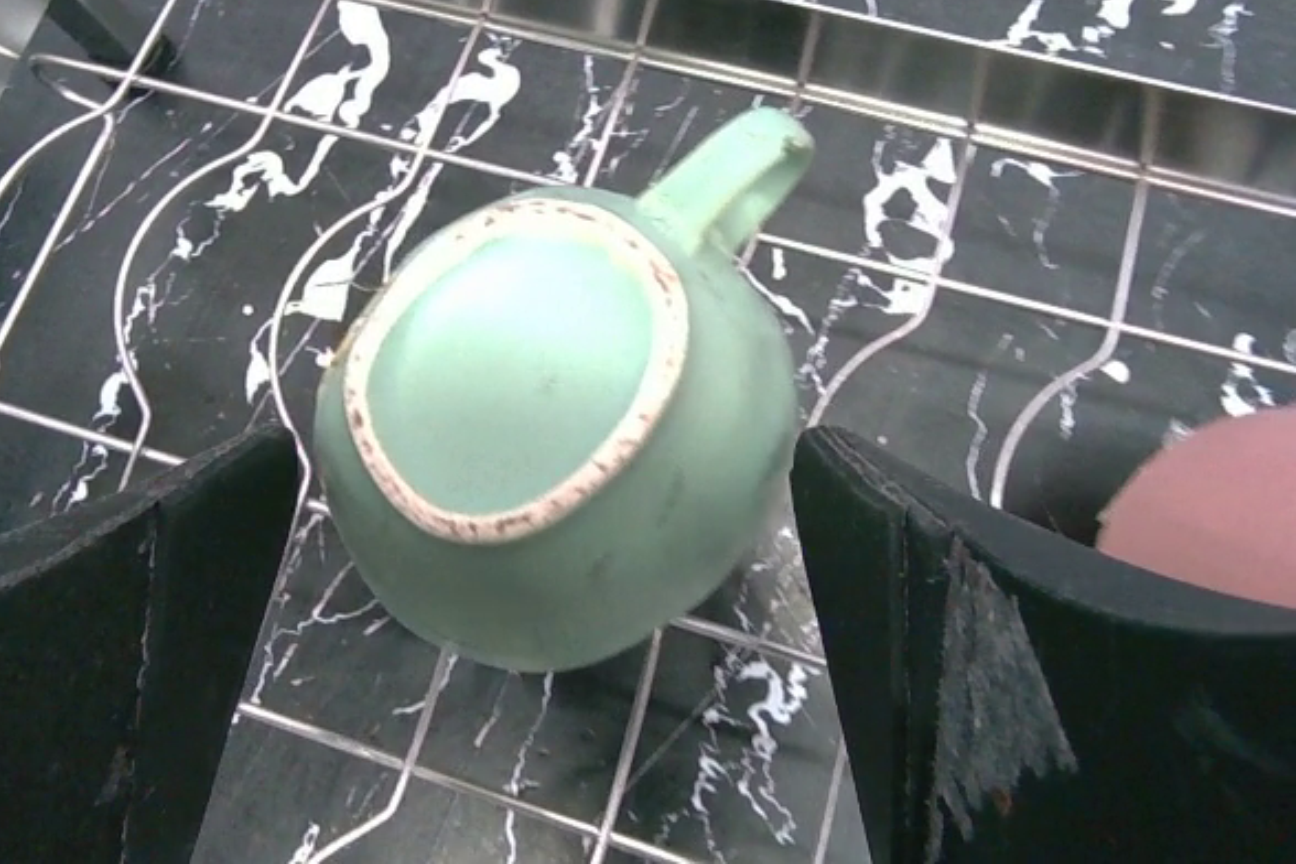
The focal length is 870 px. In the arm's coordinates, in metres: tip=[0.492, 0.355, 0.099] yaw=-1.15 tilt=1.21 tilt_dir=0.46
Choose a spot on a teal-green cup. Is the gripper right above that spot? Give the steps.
Teal-green cup: pixel (547, 435)
Spot straight below the gripper: (545, 440)
Error right in the picture ~ 0.005 m
Error up in the picture ~ -0.006 m
Picture right, in the arm's axes = (cos(yaw), sin(yaw)) = (cos(-1.15), sin(-1.15)) = (0.408, -0.913)
Picture up, in the arm's axes = (-sin(yaw), cos(yaw)) = (0.913, 0.408)
Move = error right * picture right + error up * picture up = 0.005 * (0.408, -0.913) + (-0.006) * (0.913, 0.408) = (-0.003, -0.007) m
Goal = tip + move = (0.492, 0.355) + (-0.003, -0.007) = (0.489, 0.348) m
Distance to move = sqrt((-0.003)**2 + (-0.007)**2) = 0.008 m
Lined up (within 0.02 m)? 0.008 < 0.02, so yes
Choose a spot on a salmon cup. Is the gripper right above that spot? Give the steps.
Salmon cup: pixel (1219, 503)
Spot straight below the gripper: (545, 440)
Error right in the picture ~ 0.113 m
Error up in the picture ~ -0.012 m
Picture right, in the arm's axes = (cos(yaw), sin(yaw)) = (cos(-1.15), sin(-1.15)) = (0.408, -0.913)
Picture up, in the arm's axes = (-sin(yaw), cos(yaw)) = (0.913, 0.408)
Move = error right * picture right + error up * picture up = 0.113 * (0.408, -0.913) + (-0.012) * (0.913, 0.408) = (0.035, -0.108) m
Goal = tip + move = (0.492, 0.355) + (0.035, -0.108) = (0.527, 0.247) m
Distance to move = sqrt(0.035**2 + (-0.108)**2) = 0.114 m
Lined up (within 0.02 m)? 0.114 >= 0.02, so no
